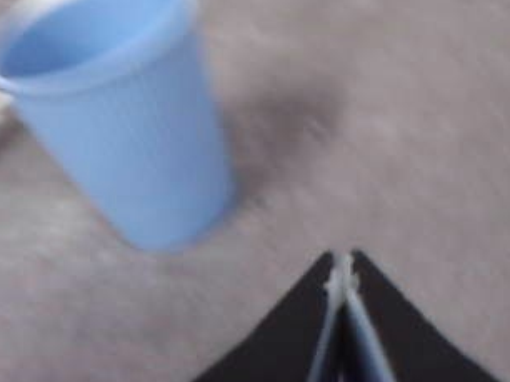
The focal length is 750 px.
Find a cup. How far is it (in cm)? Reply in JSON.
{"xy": [102, 70], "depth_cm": 25.4}
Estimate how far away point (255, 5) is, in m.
0.500
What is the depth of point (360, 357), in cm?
10.6
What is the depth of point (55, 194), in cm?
39.0
